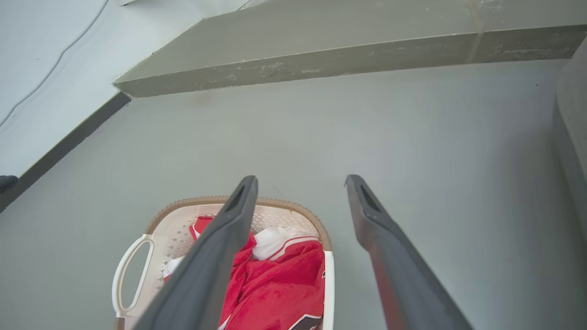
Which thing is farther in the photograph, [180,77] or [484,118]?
[180,77]

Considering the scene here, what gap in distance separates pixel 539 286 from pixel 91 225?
873 mm

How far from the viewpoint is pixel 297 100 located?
527 mm

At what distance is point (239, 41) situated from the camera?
593mm

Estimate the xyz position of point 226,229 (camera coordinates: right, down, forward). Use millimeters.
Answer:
(-22, 22, 76)

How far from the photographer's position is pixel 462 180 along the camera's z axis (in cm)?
34.4

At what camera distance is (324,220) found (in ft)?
1.25

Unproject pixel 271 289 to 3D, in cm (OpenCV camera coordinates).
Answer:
(-2.7, 16.3, 29.1)

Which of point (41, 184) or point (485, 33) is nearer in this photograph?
point (485, 33)

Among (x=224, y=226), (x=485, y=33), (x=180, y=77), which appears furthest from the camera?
(x=180, y=77)

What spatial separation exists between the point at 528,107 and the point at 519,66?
0.10 m

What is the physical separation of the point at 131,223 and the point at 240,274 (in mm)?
351

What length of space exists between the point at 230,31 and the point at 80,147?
25.56 inches

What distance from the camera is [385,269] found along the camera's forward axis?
66 mm

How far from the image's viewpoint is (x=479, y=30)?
378 mm

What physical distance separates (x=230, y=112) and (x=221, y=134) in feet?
0.22

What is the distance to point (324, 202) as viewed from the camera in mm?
395

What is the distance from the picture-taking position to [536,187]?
1.013 ft

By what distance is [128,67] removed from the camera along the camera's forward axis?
71.4 cm

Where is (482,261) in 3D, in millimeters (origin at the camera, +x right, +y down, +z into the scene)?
(254, 129, 291)

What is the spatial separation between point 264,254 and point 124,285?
33.4cm

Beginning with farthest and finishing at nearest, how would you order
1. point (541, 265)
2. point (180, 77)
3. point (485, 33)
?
point (180, 77) > point (485, 33) > point (541, 265)

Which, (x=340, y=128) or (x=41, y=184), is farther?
(x=41, y=184)
